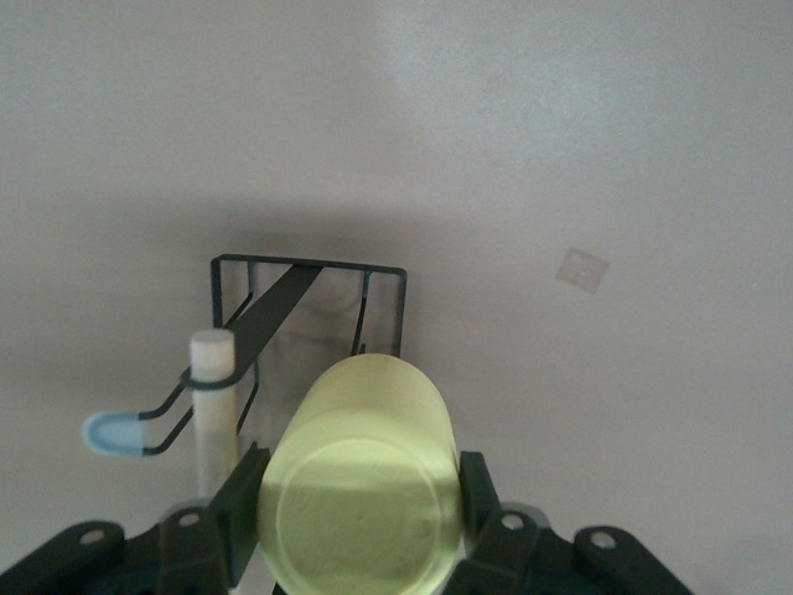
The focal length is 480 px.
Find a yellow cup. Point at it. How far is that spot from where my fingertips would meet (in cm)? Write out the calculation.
Where the fingertips would meet: pixel (368, 474), depth ≈ 16.4 cm
Yellow cup: pixel (359, 496), depth ≈ 13.0 cm
Ahead = object depth - fingertip depth = 13.0 - 16.4 = -3.4 cm
Right of the fingertips ≈ 0.0 cm
Down from the fingertips ≈ -0.6 cm
Total distance = √(ahead² + right² + down²) = √((-3.4)² + 0.0² + (-0.6)²) = 3.5 cm
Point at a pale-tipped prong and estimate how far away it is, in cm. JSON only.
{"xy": [114, 435], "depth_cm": 22.6}
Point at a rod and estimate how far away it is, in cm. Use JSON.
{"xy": [213, 371], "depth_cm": 18.4}
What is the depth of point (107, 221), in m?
0.32
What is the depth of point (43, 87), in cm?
29.3
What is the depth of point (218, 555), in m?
0.10
